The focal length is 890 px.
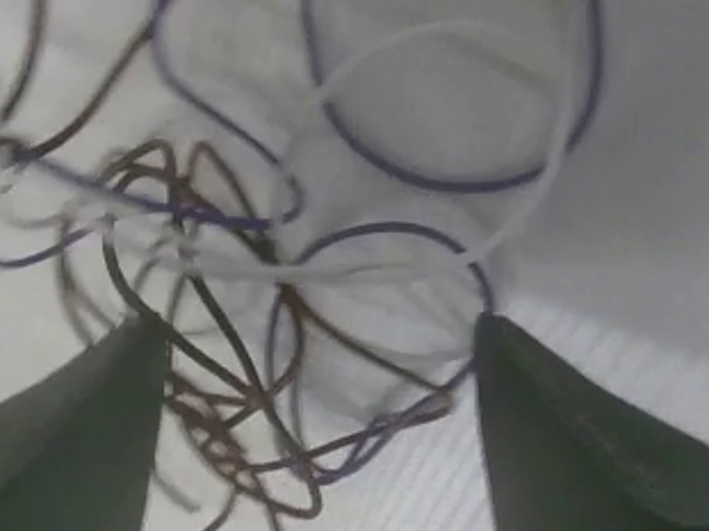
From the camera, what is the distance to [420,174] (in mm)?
164

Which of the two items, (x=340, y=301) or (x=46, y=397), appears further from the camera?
(x=340, y=301)

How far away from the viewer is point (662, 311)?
0.518ft

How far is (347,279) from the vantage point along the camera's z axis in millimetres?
180

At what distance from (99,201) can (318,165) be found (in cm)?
5.6

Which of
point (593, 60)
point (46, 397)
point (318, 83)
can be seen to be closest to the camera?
point (46, 397)

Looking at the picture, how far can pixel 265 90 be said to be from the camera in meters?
0.169

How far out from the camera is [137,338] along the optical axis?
0.132m

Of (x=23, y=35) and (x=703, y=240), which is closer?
(x=703, y=240)

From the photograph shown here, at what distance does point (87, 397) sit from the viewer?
0.106 metres

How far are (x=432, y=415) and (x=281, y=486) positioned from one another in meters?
0.047

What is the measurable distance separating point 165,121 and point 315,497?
93 mm

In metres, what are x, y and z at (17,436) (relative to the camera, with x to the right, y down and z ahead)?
(-0.035, 0.018, 0.093)

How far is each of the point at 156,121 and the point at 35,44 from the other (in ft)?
0.105

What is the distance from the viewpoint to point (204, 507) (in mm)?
227

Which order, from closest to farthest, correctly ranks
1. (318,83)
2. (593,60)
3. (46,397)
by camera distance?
(46,397), (593,60), (318,83)

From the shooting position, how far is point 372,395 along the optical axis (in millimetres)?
190

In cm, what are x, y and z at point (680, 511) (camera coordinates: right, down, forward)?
(2.6, 2.0, 7.3)

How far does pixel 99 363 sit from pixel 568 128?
3.33 inches

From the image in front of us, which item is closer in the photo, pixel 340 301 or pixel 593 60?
pixel 593 60

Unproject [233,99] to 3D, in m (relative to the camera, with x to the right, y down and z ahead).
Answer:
(-0.023, -0.033, 0.172)

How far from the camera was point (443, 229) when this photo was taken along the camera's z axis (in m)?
0.167

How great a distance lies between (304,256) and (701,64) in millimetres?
82
